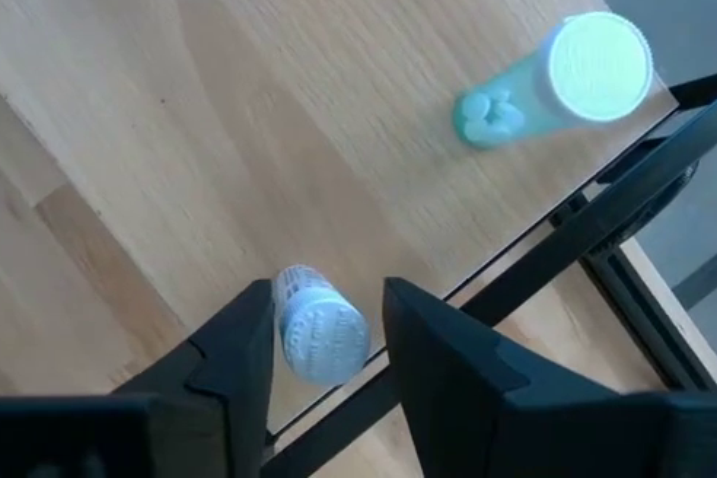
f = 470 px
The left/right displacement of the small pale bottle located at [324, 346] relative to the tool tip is 0.4 cm to the left.
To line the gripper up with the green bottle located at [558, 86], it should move 5.3 cm to the right and 4.6 cm up.
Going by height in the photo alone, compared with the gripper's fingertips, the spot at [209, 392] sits lower.
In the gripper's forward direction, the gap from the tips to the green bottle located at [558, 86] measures 1.9 cm.
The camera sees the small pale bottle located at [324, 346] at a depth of 9.6 cm.
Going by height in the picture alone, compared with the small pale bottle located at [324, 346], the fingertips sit higher.
